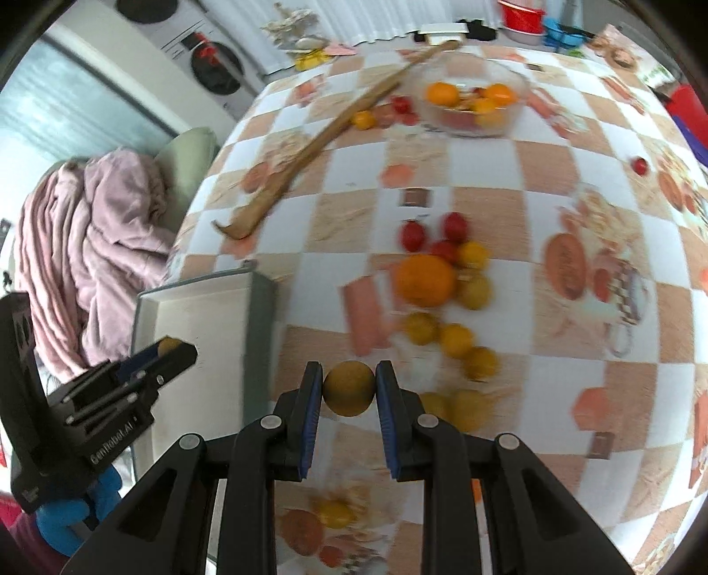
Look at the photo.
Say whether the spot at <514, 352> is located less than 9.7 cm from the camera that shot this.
no
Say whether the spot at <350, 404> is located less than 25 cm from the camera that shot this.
yes
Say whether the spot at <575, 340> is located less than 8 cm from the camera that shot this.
no
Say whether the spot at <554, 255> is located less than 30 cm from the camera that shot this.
yes
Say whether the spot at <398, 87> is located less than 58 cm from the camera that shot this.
yes
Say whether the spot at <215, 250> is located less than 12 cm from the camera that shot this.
no
